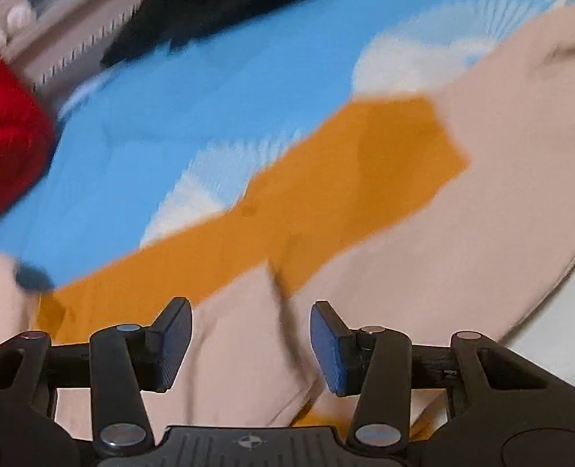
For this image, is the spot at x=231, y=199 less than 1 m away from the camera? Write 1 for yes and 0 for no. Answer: 1
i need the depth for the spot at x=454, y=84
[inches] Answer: 15.7
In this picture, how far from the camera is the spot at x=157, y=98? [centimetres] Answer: 63.4
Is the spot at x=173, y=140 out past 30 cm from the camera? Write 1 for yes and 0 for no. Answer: 1
